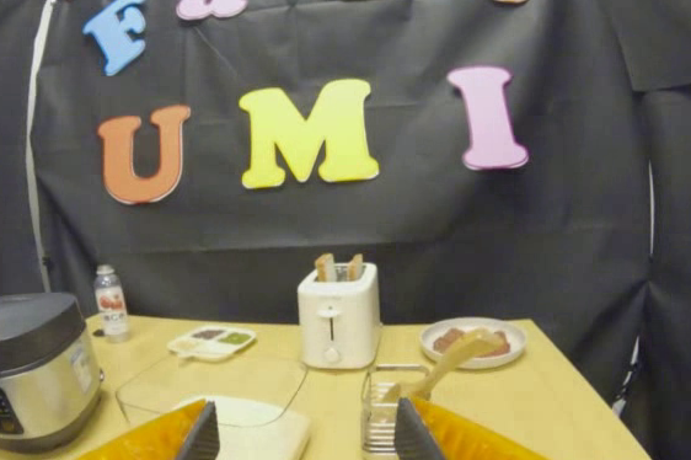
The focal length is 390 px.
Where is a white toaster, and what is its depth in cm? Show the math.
Pixel: (338, 316)
Endpoints: (299, 321), (378, 314)
Span in the image = sqrt((378 - 299)^2 + (321 - 314)^2) = 79 px
Actual span: about 13.7 cm
Depth = focal length * actual span / span in the image = 390 * 13.7 / 79 = 67.6 cm
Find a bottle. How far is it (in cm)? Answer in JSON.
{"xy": [111, 299], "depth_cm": 81.0}
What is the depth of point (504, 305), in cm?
87.7
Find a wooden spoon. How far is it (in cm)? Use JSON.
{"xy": [448, 360], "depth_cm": 36.1}
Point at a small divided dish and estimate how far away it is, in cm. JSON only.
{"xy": [212, 340], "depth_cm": 82.6}
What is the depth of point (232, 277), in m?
1.024
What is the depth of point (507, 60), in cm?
80.0
